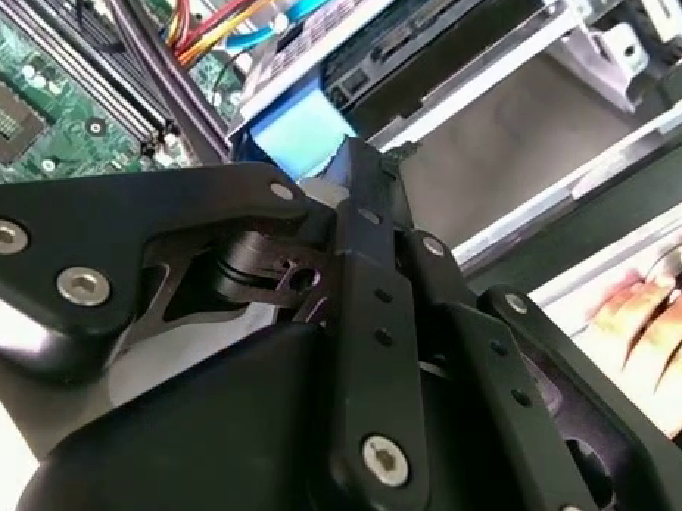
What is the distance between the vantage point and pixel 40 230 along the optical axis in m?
0.074

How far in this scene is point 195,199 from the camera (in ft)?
0.318

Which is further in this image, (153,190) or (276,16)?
(276,16)

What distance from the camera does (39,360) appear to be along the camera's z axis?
67 mm

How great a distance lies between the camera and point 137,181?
9.3 cm

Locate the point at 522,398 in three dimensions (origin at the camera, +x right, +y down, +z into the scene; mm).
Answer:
(26, 21, 87)

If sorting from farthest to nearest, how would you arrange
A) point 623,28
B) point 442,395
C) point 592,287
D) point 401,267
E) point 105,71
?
point 592,287 > point 105,71 > point 623,28 > point 401,267 > point 442,395

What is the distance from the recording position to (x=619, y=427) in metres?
0.097

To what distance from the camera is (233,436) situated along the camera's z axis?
67 mm

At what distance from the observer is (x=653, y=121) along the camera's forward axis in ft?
0.570

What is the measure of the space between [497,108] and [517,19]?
125 millimetres

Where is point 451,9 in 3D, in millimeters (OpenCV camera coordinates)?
(32, -72, 167)

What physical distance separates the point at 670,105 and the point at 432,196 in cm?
12.5

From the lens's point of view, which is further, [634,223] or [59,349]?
[634,223]

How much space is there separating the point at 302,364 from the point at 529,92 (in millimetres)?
234

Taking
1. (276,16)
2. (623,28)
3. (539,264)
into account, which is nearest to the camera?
(623,28)

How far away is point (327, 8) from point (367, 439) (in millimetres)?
194

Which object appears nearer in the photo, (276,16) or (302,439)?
(302,439)

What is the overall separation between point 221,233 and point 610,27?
135 millimetres

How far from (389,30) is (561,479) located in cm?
14.0

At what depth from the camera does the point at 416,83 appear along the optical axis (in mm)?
179

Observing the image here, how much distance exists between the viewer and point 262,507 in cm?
6.2

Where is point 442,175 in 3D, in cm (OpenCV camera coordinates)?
(5.0, -4.0, 28.8)
